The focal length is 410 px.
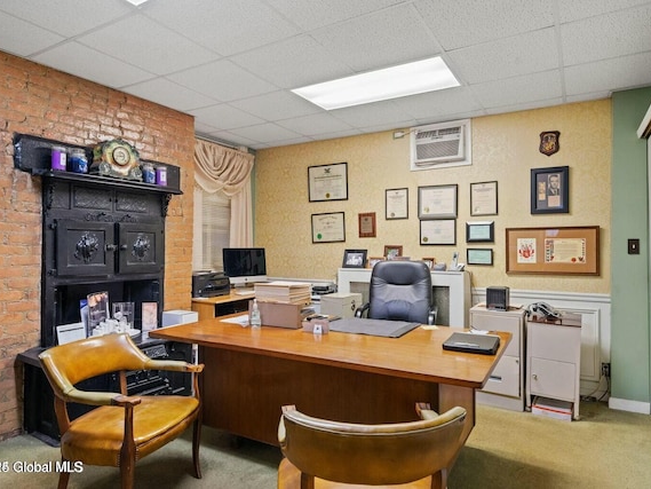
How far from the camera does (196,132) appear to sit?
4562 mm

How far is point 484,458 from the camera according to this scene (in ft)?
8.30

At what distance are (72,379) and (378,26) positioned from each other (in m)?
2.53

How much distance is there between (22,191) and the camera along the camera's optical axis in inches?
112

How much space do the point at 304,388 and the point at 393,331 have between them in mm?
595

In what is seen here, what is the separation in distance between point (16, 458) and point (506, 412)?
134 inches

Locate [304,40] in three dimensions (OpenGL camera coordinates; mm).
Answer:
(-129, 1282, -2589)

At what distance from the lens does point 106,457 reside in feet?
5.93

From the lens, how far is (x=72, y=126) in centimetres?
314

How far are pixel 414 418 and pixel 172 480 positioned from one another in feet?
4.56

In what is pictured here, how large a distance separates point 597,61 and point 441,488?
2.95 m

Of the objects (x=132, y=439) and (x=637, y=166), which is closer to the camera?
(x=132, y=439)

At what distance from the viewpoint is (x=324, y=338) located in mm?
2239

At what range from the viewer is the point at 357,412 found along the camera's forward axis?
2165mm

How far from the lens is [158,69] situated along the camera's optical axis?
3009mm

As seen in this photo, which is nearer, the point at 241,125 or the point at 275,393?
the point at 275,393

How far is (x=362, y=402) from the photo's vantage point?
7.06 feet

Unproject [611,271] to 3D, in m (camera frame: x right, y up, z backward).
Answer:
(2.38, -0.23, -3.37)

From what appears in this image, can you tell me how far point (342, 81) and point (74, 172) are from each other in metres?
2.10

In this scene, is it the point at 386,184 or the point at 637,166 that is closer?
the point at 637,166

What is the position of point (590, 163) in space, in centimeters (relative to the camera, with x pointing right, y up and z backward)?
(232, 71, -354)

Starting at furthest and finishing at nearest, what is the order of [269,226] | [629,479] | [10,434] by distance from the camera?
[269,226], [10,434], [629,479]

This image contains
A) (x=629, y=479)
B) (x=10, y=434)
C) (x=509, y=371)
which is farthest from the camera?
(x=509, y=371)
